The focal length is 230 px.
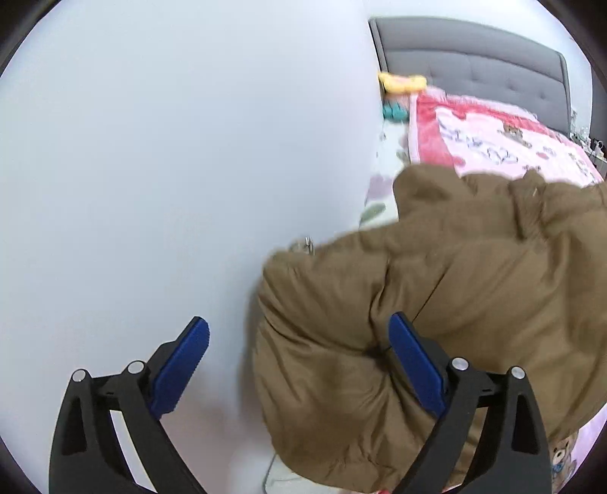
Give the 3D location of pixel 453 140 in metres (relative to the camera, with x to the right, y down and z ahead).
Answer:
(0.679, -0.505, 0.768)

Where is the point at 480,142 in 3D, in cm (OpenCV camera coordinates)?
(81.9, -50.7, 71.6)

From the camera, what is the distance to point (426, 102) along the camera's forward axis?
90.1cm

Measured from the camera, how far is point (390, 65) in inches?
40.70

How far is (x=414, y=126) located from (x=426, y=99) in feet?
0.861

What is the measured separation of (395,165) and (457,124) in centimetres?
53.0

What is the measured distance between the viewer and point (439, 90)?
3.107ft

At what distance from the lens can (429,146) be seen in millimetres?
783

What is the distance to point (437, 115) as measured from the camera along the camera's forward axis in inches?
34.04

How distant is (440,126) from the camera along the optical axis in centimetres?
83.0

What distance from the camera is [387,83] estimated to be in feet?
3.162

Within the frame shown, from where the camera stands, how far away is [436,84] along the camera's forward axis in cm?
95.8

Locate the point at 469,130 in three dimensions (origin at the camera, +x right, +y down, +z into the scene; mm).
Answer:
(829, -604, 780)

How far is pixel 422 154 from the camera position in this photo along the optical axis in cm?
76.3
